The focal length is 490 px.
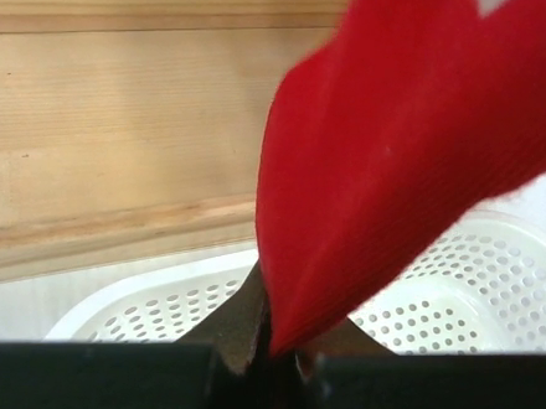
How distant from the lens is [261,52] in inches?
18.39

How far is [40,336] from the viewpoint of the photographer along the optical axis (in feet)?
1.020

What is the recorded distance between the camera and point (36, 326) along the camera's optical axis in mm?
313

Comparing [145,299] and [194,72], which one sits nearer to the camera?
[145,299]

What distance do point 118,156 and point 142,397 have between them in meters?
0.368

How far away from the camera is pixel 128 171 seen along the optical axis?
376 millimetres

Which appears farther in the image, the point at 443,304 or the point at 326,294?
the point at 443,304

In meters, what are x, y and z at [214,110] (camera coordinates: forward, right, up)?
(0.422, -0.051, 0.081)

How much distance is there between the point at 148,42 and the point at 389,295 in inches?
11.99

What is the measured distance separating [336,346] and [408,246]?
0.065 feet

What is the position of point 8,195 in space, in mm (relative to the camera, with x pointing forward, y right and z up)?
(345, -188, 7)

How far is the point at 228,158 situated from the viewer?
40.3 cm

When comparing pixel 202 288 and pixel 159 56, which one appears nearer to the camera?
pixel 202 288

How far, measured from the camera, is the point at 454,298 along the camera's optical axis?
1.268 ft

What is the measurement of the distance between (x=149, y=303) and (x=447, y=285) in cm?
23.8

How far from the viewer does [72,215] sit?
349 millimetres

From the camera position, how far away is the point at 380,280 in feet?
0.270

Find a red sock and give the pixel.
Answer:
(437,110)
